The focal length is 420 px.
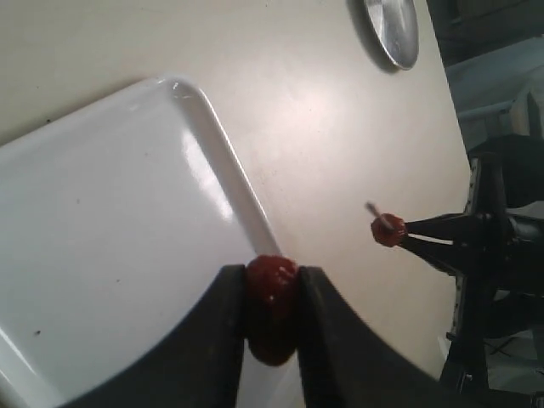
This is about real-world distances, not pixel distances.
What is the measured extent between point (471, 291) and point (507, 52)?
5.933 feet

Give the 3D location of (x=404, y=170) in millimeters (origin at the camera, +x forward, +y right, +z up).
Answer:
(590, 188, 20)

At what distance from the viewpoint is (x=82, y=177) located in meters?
0.23

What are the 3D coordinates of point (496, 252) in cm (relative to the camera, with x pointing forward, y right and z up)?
(33.8, 18.1, -5.4)

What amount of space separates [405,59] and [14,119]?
0.55 metres

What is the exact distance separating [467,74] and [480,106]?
193mm

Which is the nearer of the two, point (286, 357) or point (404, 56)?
point (286, 357)

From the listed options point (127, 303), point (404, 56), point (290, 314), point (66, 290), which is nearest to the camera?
point (290, 314)

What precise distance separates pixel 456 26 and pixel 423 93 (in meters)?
2.91

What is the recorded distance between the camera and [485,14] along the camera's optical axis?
9.991 feet

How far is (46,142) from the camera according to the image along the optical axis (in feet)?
0.71

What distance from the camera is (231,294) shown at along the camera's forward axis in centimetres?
9.7

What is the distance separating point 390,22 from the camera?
618 mm

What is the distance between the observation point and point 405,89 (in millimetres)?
638

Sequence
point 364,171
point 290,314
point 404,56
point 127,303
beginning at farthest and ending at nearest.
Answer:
point 404,56 > point 364,171 > point 127,303 > point 290,314

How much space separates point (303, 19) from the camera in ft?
1.44

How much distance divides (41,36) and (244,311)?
20.0 centimetres

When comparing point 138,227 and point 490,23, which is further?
point 490,23

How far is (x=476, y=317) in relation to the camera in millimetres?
354

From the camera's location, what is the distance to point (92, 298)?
0.23 meters

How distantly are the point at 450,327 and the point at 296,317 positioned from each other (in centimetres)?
62.6

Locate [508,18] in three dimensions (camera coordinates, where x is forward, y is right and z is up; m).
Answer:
(2.930, 1.650, 1.155)

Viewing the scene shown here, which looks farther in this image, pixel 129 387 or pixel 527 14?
pixel 527 14
